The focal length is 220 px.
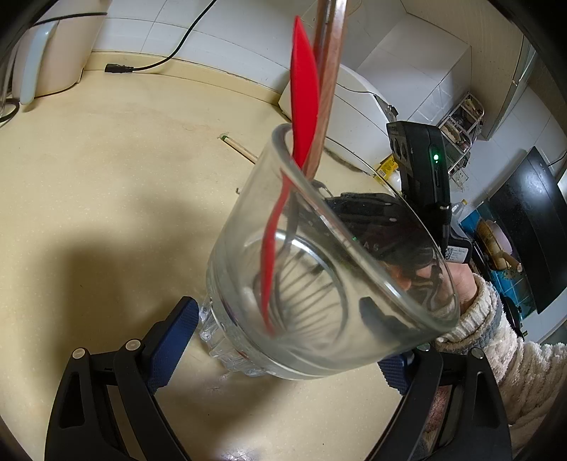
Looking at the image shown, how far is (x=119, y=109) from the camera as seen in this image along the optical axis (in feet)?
0.631

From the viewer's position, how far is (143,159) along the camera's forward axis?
16.9cm

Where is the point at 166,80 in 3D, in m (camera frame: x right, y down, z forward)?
(-0.233, -0.332, 0.319)

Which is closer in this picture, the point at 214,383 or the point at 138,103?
the point at 214,383

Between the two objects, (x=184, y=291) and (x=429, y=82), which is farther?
(x=429, y=82)

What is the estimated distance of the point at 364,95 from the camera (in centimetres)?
35.3

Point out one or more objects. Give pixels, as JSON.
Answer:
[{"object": "tilted glass", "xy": [319, 269]}]

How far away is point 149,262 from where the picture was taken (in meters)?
0.121

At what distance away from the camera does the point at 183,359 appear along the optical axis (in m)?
0.097

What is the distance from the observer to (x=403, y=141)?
12.7cm

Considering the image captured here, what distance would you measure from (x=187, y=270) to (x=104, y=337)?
0.071 m

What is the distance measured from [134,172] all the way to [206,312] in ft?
0.446

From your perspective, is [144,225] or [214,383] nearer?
[214,383]

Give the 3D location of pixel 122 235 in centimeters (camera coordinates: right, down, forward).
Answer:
(-10.4, -0.3, 11.9)

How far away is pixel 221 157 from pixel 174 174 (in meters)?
0.075

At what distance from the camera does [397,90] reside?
508mm

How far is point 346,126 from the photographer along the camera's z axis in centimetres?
40.6

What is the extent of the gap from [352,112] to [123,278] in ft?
1.549
